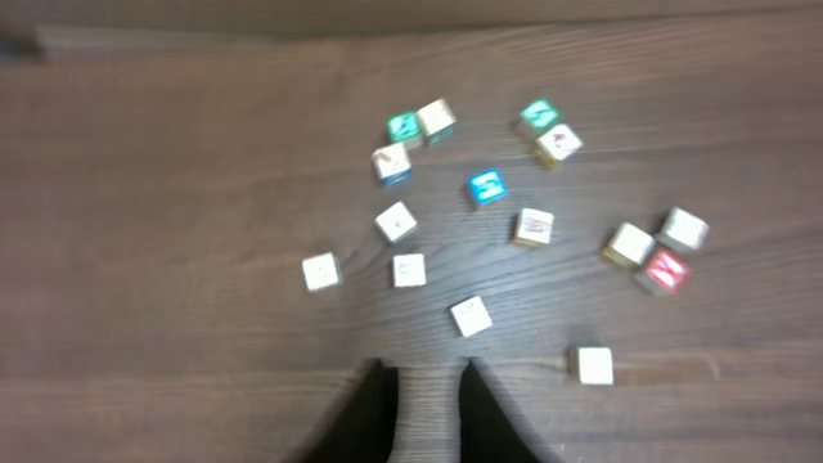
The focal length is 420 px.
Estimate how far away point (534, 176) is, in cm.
45.4
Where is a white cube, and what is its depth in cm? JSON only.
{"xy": [470, 314], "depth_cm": 39.9}
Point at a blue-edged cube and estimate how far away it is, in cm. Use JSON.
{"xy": [486, 185], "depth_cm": 42.1}
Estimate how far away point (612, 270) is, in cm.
43.2
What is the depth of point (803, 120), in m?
0.46
